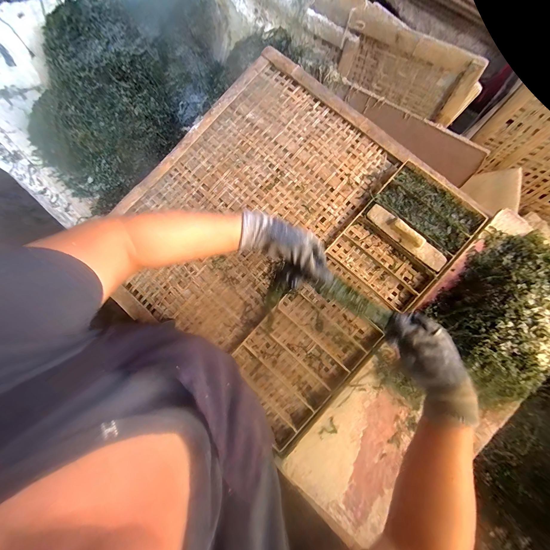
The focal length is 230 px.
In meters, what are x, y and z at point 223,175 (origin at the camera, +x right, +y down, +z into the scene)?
(-0.138, -0.265, 0.627)

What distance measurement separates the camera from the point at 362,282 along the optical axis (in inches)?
22.84

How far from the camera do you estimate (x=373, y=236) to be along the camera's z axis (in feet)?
1.927

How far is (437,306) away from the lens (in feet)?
1.697

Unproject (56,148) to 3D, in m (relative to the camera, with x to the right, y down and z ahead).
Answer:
(-0.756, -0.439, 0.813)

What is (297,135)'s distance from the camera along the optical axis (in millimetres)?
626

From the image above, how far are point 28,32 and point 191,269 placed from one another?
1.062 m

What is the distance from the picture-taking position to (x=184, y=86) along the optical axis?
904 mm

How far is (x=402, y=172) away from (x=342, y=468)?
0.708 m

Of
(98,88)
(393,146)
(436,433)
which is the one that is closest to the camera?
(436,433)

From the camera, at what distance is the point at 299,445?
517 millimetres

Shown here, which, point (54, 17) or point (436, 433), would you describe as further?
point (54, 17)

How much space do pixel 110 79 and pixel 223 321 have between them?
3.059 ft

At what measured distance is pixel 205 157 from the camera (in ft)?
2.123

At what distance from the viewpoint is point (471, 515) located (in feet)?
0.920

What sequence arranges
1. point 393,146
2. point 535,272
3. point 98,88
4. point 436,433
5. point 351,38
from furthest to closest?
1. point 98,88
2. point 351,38
3. point 393,146
4. point 535,272
5. point 436,433

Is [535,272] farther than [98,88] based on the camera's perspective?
No

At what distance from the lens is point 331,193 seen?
1.977ft

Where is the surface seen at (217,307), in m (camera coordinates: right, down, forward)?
(-0.147, 0.083, 0.598)

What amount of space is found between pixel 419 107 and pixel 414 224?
1.484 ft

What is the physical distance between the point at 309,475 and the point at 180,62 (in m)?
1.339

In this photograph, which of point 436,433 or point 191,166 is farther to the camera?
point 191,166

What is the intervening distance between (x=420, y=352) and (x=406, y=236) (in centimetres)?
27.6
